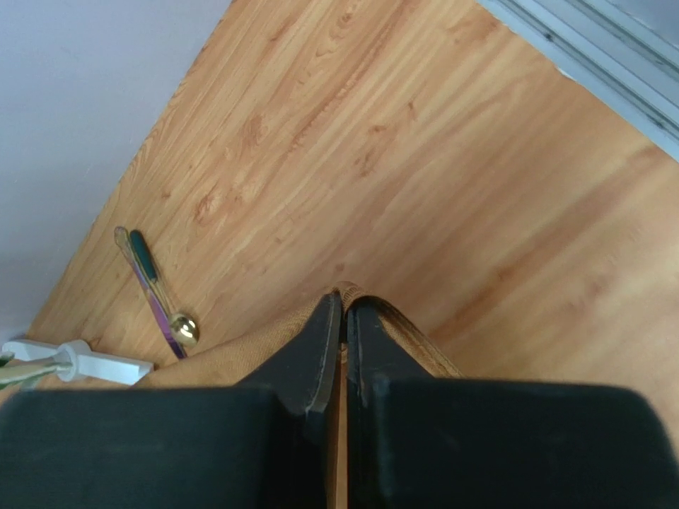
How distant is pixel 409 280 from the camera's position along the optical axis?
426 millimetres

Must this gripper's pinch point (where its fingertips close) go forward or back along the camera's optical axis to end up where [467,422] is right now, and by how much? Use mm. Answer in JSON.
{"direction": "back", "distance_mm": 117}

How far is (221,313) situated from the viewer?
0.55m

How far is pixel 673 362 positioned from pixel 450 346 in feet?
0.54

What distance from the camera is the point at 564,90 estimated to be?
358mm

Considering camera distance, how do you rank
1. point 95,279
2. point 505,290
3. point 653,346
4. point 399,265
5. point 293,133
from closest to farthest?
point 653,346 → point 505,290 → point 399,265 → point 293,133 → point 95,279

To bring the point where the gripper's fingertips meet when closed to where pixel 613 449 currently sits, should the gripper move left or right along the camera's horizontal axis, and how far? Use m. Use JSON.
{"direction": "right", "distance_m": 0.018}

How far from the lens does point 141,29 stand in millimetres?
499

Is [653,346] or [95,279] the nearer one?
[653,346]

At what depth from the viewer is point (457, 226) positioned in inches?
15.84

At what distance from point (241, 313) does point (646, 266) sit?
398 mm

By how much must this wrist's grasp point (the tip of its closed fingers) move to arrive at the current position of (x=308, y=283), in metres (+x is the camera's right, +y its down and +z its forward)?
(-0.034, 0.014, 0.334)

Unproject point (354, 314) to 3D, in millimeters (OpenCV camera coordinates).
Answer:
(4, 16, 123)

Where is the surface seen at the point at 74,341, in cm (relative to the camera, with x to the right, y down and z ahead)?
(-40.8, 13.3, 70.1)

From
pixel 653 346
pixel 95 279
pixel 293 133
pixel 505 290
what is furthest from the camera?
pixel 95 279

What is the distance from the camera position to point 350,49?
45.6 cm

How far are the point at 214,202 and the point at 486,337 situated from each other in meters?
0.35

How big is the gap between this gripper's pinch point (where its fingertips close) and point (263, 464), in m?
0.11

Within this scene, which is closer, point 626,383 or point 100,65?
point 626,383

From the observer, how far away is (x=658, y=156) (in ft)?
1.07

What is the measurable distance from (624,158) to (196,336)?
48.8 centimetres

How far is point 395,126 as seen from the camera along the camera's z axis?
0.43 metres

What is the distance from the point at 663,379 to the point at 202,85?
0.56m

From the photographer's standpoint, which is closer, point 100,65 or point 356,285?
point 356,285

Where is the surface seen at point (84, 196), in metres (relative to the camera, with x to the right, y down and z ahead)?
(-0.353, -0.080, 0.630)

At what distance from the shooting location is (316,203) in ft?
1.56

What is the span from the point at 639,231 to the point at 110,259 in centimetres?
64.1
